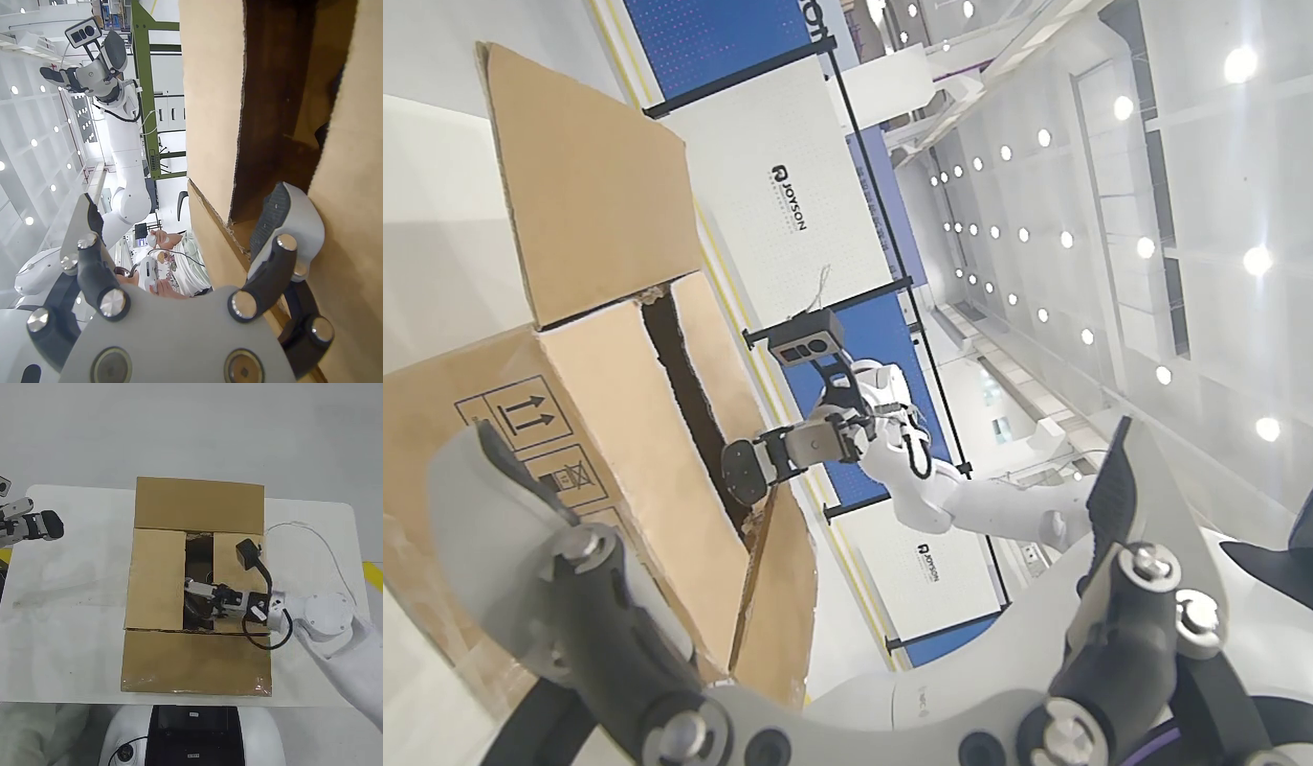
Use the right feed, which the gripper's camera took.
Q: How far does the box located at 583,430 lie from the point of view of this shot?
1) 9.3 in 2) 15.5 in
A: 1) 9.3 in
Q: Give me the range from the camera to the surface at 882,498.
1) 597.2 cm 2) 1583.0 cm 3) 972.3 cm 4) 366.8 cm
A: 4) 366.8 cm
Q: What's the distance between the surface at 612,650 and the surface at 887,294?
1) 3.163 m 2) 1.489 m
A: 1) 3.163 m
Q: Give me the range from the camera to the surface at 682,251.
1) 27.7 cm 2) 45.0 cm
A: 2) 45.0 cm
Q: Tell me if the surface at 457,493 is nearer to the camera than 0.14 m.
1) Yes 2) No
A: 1) Yes
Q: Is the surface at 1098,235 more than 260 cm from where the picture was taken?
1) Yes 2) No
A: 1) Yes
